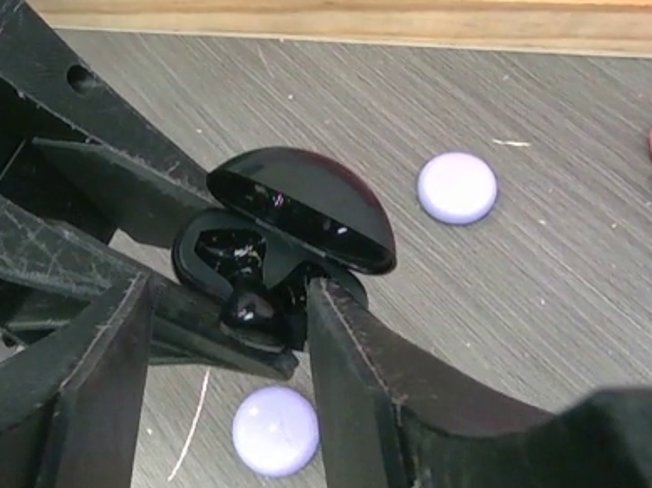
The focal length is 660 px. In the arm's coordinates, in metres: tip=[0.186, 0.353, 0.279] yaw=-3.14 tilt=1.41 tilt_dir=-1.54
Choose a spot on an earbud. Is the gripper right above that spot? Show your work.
Earbud: pixel (250, 301)
Going straight down, the gripper lands at: (227, 290)
Offset right in the picture ≈ 0.005 m
Offset up in the picture ≈ -0.003 m
Picture right, in the arm's axes = (cos(yaw), sin(yaw)) = (cos(-3.14), sin(-3.14)) = (-1.000, -0.002)
Picture up, in the arm's axes = (-sin(yaw), cos(yaw)) = (0.002, -1.000)
Move = offset right · picture right + offset up · picture up = 0.005 · (-1.000, -0.002) + (-0.003) · (0.002, -1.000) = (-0.005, 0.003) m
Target = tip + move = (0.186, 0.353) + (-0.005, 0.003) = (0.181, 0.356) m
Length of the move = √((-0.005)² + 0.003²) = 0.006 m
Lined up (within 0.02 m)? 0.006 < 0.02, so yes
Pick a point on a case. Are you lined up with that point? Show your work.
Case: pixel (289, 215)
Going straight down, the gripper lands at: (227, 290)
Offset right in the picture ≈ 0.015 m
Offset up in the picture ≈ 0.013 m
Picture right, in the arm's axes = (cos(yaw), sin(yaw)) = (cos(-3.14), sin(-3.14)) = (-1.000, -0.002)
Picture up, in the arm's axes = (-sin(yaw), cos(yaw)) = (0.002, -1.000)
Move = offset right · picture right + offset up · picture up = 0.015 · (-1.000, -0.002) + 0.013 · (0.002, -1.000) = (-0.015, -0.013) m
Target = tip + move = (0.186, 0.353) + (-0.015, -0.013) = (0.171, 0.340) m
Length of the move = √((-0.015)² + (-0.013)²) = 0.01985 m
Lined up (within 0.02 m)? 0.01985 < 0.02, so yes
